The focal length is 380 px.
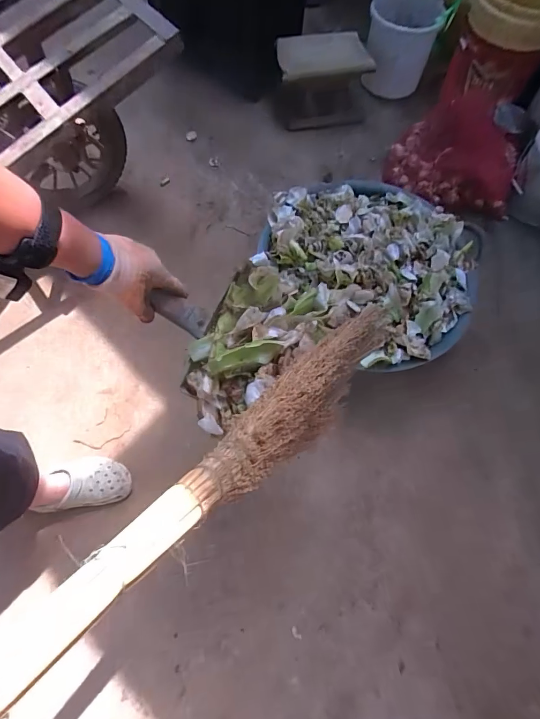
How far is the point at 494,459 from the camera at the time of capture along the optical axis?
963 millimetres

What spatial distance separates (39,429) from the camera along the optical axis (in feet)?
3.004

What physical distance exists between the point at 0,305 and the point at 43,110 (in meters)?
0.511

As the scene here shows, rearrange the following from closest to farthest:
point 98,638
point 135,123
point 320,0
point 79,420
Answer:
point 98,638 → point 79,420 → point 135,123 → point 320,0

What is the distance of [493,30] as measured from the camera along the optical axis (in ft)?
3.937

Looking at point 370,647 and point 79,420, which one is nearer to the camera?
point 370,647

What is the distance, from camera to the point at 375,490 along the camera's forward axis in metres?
0.900

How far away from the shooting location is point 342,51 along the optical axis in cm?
127.7

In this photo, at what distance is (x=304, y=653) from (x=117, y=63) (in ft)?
4.164

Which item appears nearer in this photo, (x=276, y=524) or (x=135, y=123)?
(x=276, y=524)

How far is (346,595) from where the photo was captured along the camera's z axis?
837mm

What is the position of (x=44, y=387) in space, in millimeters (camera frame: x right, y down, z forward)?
(-566, 71, 957)

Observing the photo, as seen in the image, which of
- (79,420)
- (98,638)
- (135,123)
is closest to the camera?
(98,638)

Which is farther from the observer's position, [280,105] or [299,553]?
[280,105]

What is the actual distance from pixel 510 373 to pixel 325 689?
2.724 ft

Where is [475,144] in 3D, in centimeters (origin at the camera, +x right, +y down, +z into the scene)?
(63.4, -66.5, 117.7)

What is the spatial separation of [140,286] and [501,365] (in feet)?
3.065

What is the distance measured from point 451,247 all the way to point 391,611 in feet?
2.746

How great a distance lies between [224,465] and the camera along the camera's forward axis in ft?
1.311

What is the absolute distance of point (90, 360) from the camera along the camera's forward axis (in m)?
0.998

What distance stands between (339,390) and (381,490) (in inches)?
18.34

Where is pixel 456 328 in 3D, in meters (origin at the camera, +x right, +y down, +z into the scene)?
(0.426, -0.072, 0.876)

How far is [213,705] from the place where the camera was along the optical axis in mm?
765
